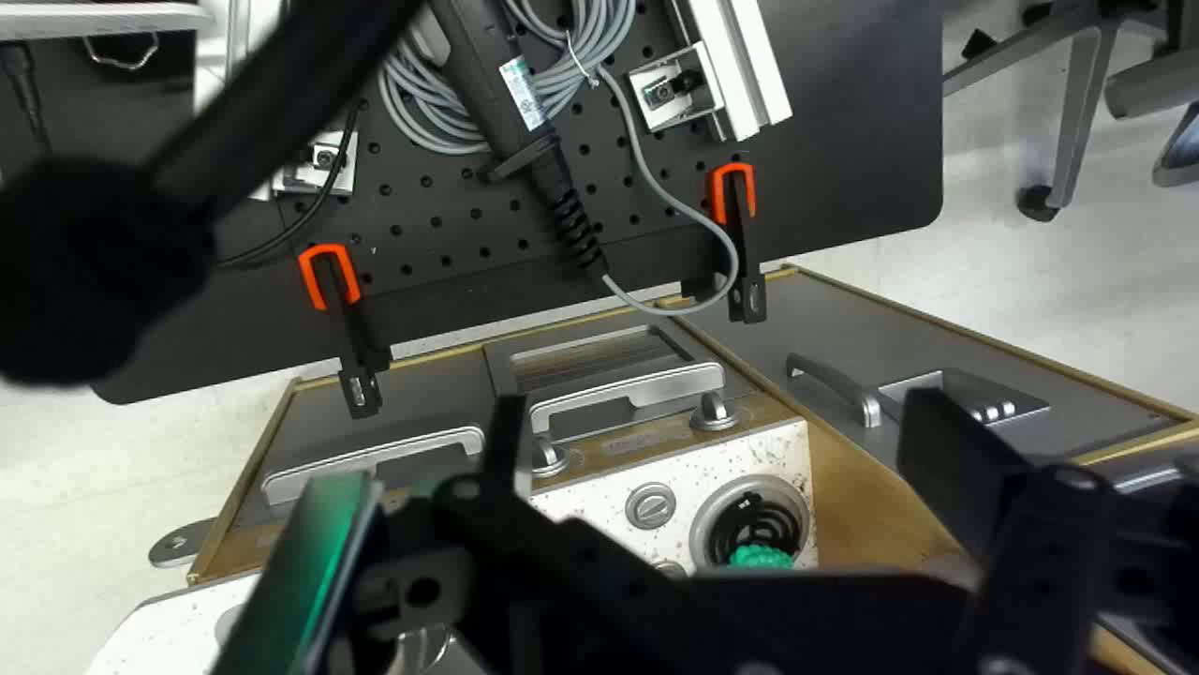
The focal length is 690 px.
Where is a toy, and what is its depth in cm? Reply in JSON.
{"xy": [761, 555], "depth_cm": 71.5}
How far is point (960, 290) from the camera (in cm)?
141.1
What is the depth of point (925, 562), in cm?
56.4
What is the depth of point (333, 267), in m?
0.418
